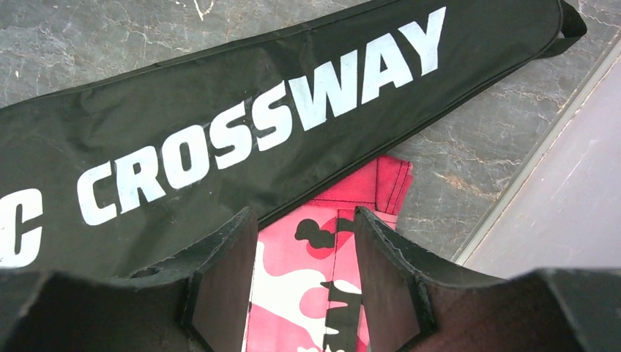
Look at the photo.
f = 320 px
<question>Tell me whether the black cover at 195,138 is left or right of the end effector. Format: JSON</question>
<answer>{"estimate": "left"}</answer>
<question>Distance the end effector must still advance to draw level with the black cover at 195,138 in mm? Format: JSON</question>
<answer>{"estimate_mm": 126}</answer>
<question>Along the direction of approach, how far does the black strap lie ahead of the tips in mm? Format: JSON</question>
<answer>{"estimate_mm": 211}</answer>
